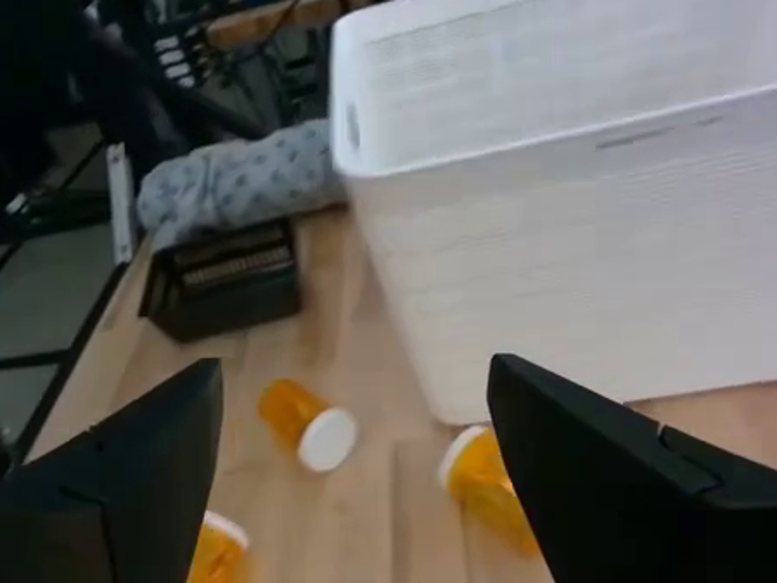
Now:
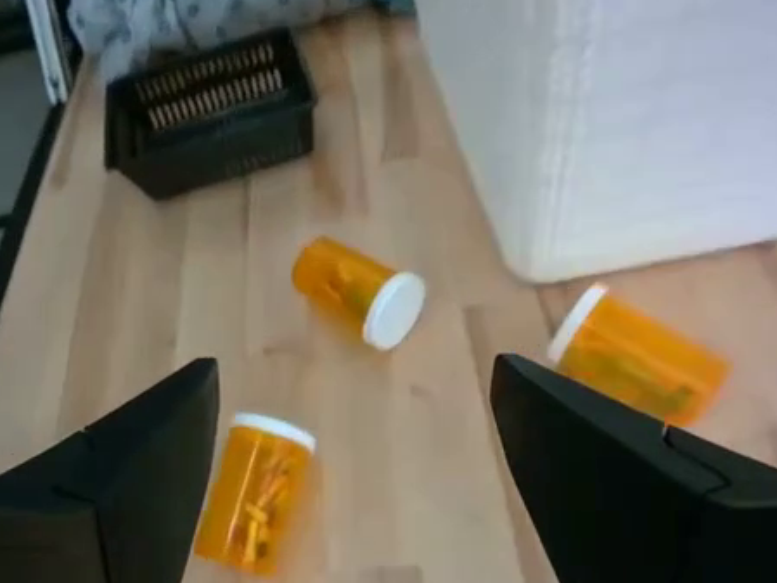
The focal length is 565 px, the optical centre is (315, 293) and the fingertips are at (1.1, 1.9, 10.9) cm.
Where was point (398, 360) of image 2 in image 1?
[331, 482]
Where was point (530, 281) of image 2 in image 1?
[445, 423]
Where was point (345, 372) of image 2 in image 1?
[288, 490]
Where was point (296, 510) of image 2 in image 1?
out of view
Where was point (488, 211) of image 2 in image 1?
[414, 366]
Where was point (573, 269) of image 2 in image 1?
[475, 415]
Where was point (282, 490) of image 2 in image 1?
[220, 579]
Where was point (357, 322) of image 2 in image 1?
[294, 447]
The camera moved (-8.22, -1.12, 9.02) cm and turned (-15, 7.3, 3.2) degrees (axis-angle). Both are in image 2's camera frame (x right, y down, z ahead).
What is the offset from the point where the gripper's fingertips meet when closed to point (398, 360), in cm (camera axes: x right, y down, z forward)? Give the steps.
Match in image 1: (331, 482)
Lens distortion: small
With the camera's turn undone = (331, 482) rotated by (15, -7.3, -3.2) degrees = (265, 329)
Disparity in x = 265 - 398 = -133 px
Pixels from centre = 265 - 315 = -50 px
Depth = (focal length * move right - pixels from centre * move ahead) / disparity = (565 * (-8.22) - (-50) * 9.02) / (-133) = (-4644.3 - (-451)) / (-133) = -4193.3 / (-133) = 31.5 cm
Right of the camera = (x - centre x) * depth / focal length = (398 - 315) * 31.5 / 565 = 4.6 cm
Down from the camera = (y - centre y) * depth / focal length = (360 - 293) * 31.5 / 565 = 3.7 cm
Offset = (right, down, depth) - fingertips = (4.6, 3.7, 31.5) - (1.1, 1.9, 10.9) = (3.5, 1.8, 20.6) cm
Would closing now pinch that exact spot? no
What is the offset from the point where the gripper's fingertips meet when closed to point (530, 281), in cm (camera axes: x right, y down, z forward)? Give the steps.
Match in image 1: (445, 423)
Lens distortion: small
With the camera's turn undone = (445, 423) rotated by (15, -7.3, -3.2) degrees = (371, 267)
Disparity in x = 371 - 530 = -159 px
Pixels from centre = 371 - 315 = 56 px
Depth = (focal length * move right - pixels from centre * move ahead) / disparity = (565 * (-8.22) - 56 * 9.02) / (-159) = (-4644.3 - 505.12) / (-159) = -5149.42 / (-159) = 32.4 cm
Right of the camera = (x - centre x) * depth / focal length = (530 - 315) * 32.4 / 565 = 12.3 cm
Down from the camera = (y - centre y) * depth / focal length = (281 - 293) * 32.4 / 565 = -0.7 cm
Offset = (right, down, depth) - fingertips = (12.3, -0.7, 32.4) - (1.1, 1.9, 10.9) = (11.2, -2.6, 21.5) cm
Would closing now pinch that exact spot? no
